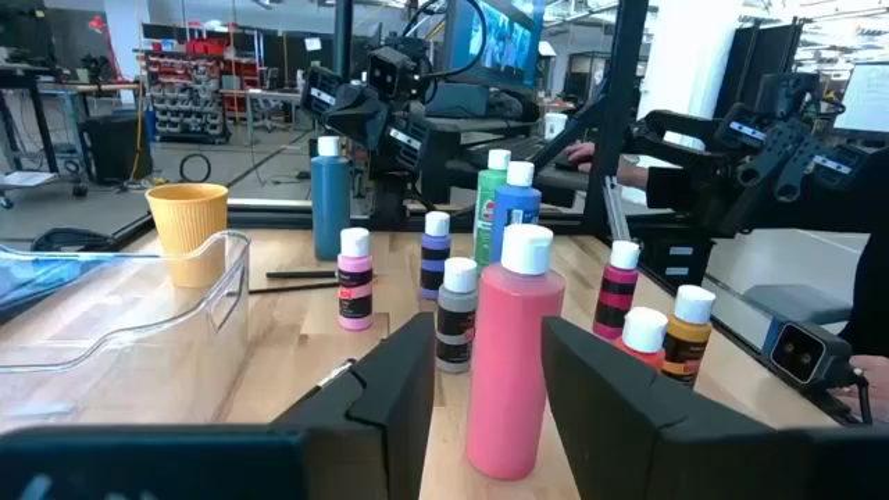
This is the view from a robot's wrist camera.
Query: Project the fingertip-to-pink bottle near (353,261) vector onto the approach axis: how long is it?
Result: 30.6 cm
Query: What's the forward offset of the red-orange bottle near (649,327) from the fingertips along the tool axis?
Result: 16.8 cm
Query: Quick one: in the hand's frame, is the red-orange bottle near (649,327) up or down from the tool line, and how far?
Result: Down: 9.2 cm
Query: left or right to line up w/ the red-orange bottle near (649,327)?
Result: Right
